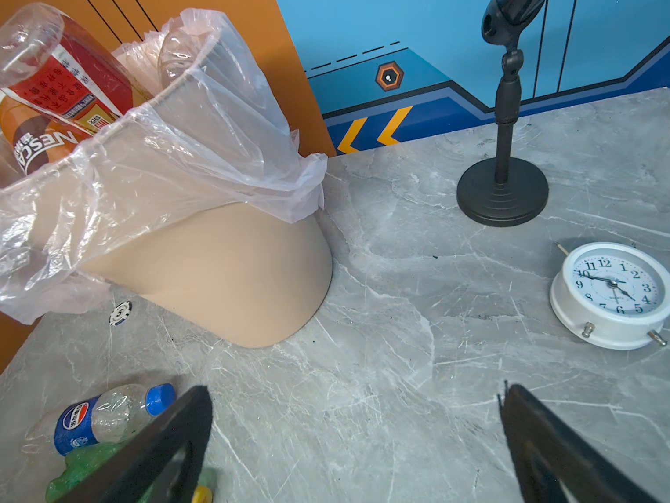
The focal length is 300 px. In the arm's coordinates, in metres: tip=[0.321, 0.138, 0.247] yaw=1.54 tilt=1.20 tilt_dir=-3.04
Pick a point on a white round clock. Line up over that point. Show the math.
White round clock: at (613, 295)
Going straight down, the gripper lands at: (434, 465)
Offset right in the image ~ 0.182 m
Offset up in the image ~ 0.109 m
Image right, in the arm's axes = (cos(yaw), sin(yaw)) = (cos(1.54), sin(1.54)) = (0.031, 1.000)
Image up, in the arm's axes = (-sin(yaw), cos(yaw)) = (-1.000, 0.031)
Move = offset right * image right + offset up * image up = 0.182 * (0.031, 1.000) + 0.109 * (-1.000, 0.031) = (-0.103, 0.185) m
Goal = tip + move = (0.321, 0.138) + (-0.103, 0.185) = (0.218, 0.323) m
Distance to move = sqrt((-0.103)**2 + 0.185**2) = 0.212 m
Lined up to begin with (within 0.02 m)? 0.212 >= 0.02, so no
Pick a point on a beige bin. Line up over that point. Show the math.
Beige bin: at (217, 268)
Going straight down, the gripper lands at: (434, 465)
Offset right in the image ~ -0.149 m
Offset up in the image ~ 0.124 m
Image right, in the arm's axes = (cos(yaw), sin(yaw)) = (cos(1.54), sin(1.54)) = (0.031, 1.000)
Image up, in the arm's axes = (-sin(yaw), cos(yaw)) = (-1.000, 0.031)
Move = offset right * image right + offset up * image up = -0.149 * (0.031, 1.000) + 0.124 * (-1.000, 0.031) = (-0.129, -0.145) m
Goal = tip + move = (0.321, 0.138) + (-0.129, -0.145) = (0.192, -0.007) m
Distance to move = sqrt((-0.129)**2 + (-0.145)**2) = 0.194 m
Lined up to begin with (within 0.02 m)? 0.194 >= 0.02, so no
